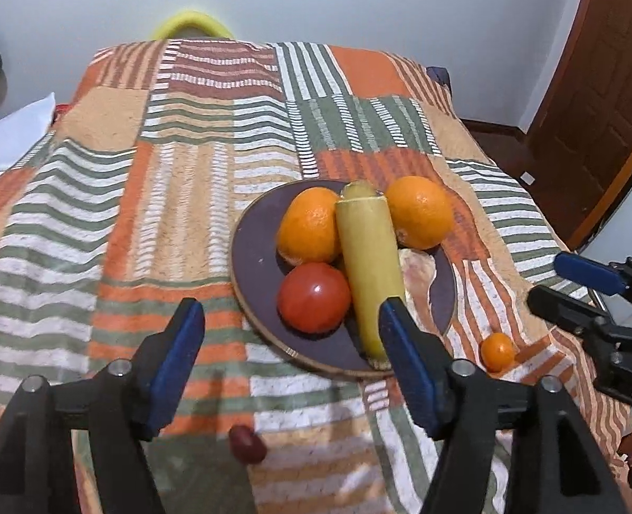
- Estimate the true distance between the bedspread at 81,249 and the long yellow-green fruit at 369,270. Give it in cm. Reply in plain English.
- Somewhere around 23cm.
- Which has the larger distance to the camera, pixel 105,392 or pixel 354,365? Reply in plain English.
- Looks like pixel 354,365.
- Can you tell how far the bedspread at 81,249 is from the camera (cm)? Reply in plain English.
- It's about 22cm away.
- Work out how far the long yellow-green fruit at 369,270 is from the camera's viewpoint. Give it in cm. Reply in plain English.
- Depth: 20cm.
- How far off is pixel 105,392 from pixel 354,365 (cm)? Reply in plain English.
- I get 17cm.
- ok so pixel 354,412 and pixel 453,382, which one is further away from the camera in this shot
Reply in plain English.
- Pixel 354,412 is deeper.
